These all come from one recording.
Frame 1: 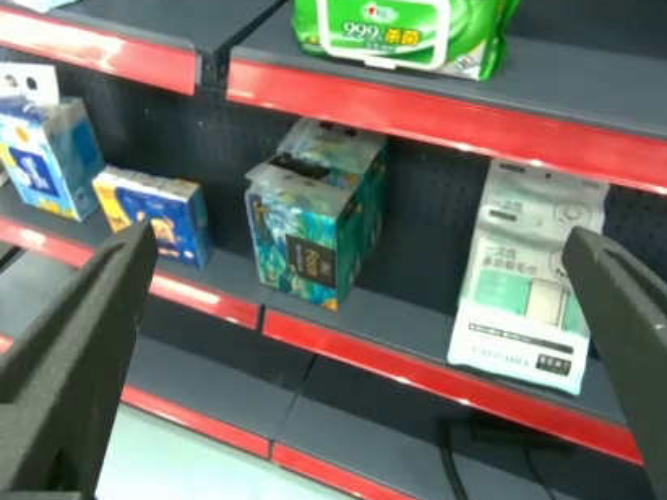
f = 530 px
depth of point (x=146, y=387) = 101 cm.
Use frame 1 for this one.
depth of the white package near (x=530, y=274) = 70 cm.
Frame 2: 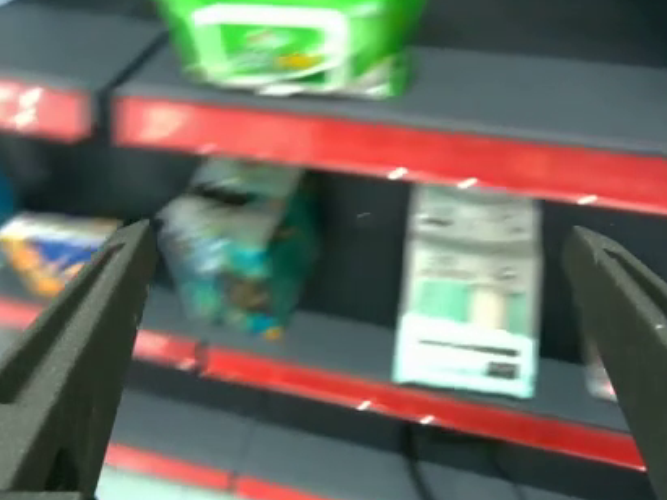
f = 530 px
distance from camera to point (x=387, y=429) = 99 cm.
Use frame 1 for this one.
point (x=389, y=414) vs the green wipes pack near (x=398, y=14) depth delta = 58 cm.
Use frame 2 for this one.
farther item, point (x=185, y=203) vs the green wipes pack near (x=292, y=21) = Point (x=185, y=203).
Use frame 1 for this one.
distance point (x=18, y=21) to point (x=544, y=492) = 105 cm.
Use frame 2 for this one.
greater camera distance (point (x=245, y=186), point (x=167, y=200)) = Point (x=167, y=200).
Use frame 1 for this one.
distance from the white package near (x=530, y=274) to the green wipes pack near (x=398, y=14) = 40 cm.
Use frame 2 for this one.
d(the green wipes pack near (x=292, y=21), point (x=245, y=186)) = 30 cm.
